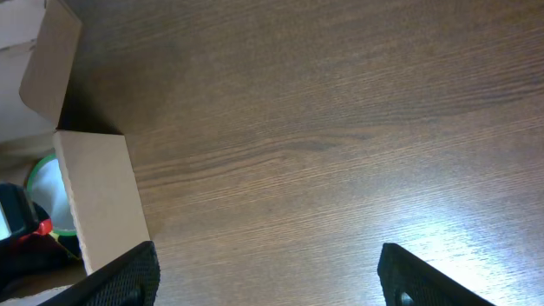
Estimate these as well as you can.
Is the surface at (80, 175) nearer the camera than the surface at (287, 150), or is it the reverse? the surface at (80, 175)
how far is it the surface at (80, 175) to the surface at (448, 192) 38.1 centimetres
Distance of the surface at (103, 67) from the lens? 34.2 centimetres
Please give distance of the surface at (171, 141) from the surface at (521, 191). 39.9 centimetres
